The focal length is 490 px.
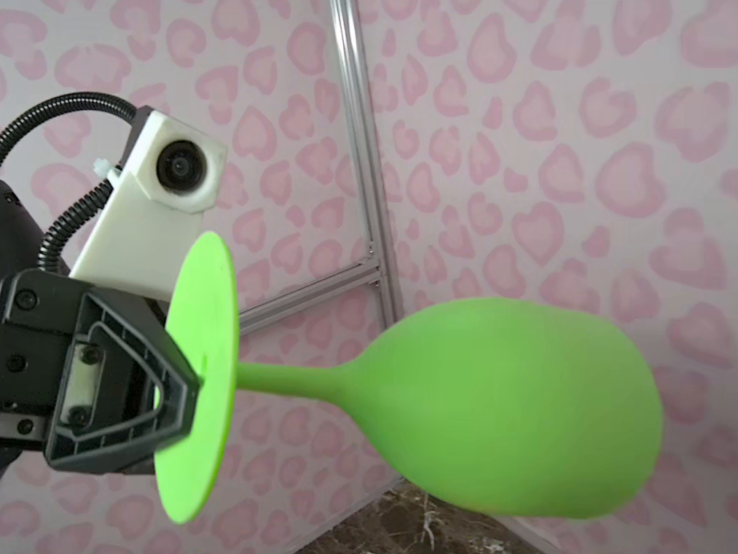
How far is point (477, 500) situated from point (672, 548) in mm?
608

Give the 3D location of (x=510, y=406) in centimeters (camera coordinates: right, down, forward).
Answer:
(4.5, 4.0, 16.5)

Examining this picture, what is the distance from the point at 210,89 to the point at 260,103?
0.079m

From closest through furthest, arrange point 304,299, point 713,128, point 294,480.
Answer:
point 713,128 < point 304,299 < point 294,480

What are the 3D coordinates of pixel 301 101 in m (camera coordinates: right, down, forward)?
(-0.113, -0.259, 0.788)

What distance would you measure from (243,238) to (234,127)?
0.511ft

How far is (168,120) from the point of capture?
7.58 inches

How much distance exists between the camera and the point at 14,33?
557mm

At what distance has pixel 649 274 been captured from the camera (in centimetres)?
56.9

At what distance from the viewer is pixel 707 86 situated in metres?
0.490

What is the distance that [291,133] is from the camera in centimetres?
78.3

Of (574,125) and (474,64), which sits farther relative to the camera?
(474,64)

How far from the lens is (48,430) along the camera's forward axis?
17.6 centimetres

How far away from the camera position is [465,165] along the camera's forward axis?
0.721 m

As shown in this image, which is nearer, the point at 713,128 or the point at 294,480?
the point at 713,128

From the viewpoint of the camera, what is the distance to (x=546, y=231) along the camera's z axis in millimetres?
648

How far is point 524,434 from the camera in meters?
0.165

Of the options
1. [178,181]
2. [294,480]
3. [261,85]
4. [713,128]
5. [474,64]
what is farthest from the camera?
[294,480]

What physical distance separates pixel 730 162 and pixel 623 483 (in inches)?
16.45

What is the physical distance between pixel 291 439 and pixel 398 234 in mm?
391

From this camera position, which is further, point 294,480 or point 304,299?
point 294,480

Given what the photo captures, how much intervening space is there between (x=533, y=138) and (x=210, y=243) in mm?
562

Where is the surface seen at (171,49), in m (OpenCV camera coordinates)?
(-0.277, -0.294, 0.666)
